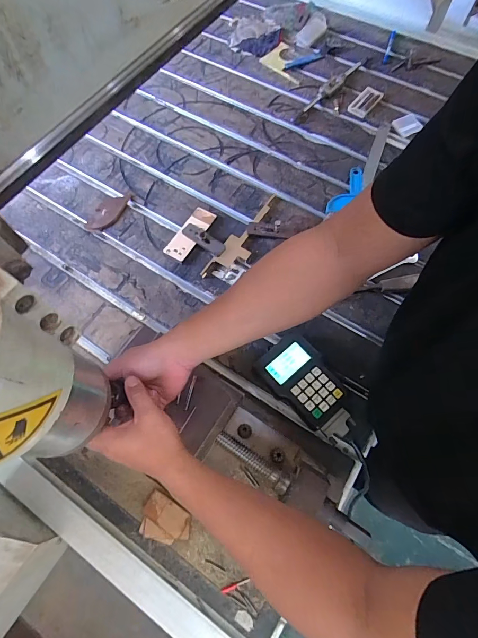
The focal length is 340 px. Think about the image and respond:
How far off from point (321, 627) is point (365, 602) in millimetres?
38

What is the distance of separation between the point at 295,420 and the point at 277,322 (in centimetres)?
25.8

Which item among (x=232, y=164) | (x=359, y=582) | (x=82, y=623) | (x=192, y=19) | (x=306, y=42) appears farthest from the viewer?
(x=82, y=623)

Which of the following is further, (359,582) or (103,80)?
(103,80)

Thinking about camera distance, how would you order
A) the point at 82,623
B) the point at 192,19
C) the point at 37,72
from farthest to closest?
the point at 82,623
the point at 192,19
the point at 37,72

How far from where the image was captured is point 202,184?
0.766m

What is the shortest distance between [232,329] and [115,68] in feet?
1.091

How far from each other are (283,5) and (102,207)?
2.793 feet

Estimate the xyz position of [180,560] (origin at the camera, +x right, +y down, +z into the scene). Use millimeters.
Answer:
(-84, 350, 489)

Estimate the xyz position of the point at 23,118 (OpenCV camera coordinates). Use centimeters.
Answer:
(-21.8, -20.2, 34.0)

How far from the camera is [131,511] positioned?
513mm

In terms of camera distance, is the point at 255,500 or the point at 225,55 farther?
the point at 225,55

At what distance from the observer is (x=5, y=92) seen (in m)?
0.316

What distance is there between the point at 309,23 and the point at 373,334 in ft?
3.059

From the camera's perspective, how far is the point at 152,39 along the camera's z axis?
1.358ft

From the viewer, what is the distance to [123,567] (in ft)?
1.648

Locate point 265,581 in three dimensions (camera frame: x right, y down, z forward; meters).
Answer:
(0.023, 0.220, 0.284)

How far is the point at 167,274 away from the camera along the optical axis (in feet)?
2.250

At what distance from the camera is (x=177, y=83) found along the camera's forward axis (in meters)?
0.873

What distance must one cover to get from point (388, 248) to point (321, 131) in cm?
64.5

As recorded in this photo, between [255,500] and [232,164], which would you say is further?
[232,164]

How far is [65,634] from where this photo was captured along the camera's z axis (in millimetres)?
1032

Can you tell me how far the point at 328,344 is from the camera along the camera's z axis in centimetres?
62.1
